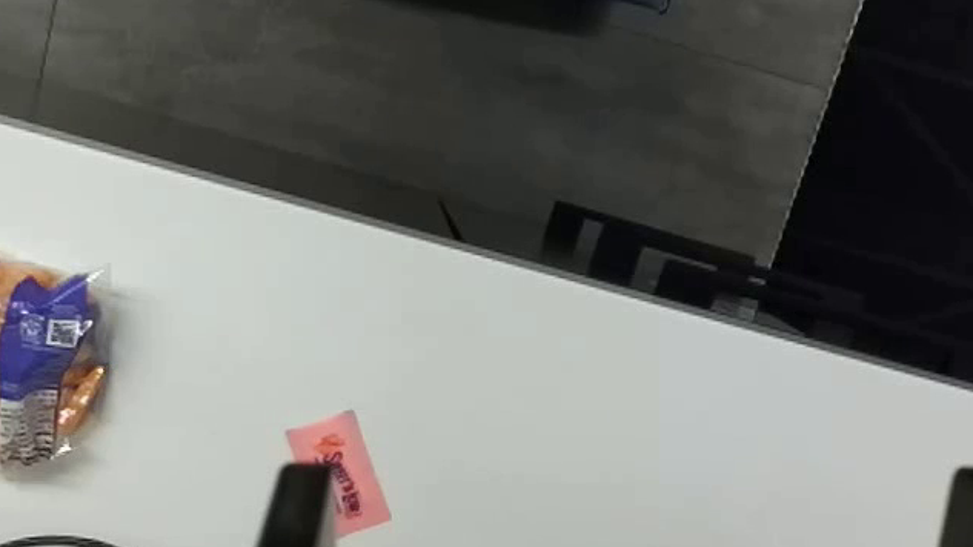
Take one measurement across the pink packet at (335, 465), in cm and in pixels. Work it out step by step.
True span: about 6.0 cm
Opposite edges: (320, 422), (358, 531)
Apparent span = sqrt((358 - 320)^2 + (531 - 422)^2) = 115 px
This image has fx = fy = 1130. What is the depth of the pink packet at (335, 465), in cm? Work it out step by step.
Depth = focal length * true span / apparent span = 1130 * 6.0 / 115 = 59.0 cm
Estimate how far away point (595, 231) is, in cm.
97.9
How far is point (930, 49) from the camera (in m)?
1.308
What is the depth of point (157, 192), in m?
0.546
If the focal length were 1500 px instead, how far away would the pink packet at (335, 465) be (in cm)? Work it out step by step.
Depth = focal length * true span / apparent span = 1500 * 6.0 / 115 = 78.3 cm
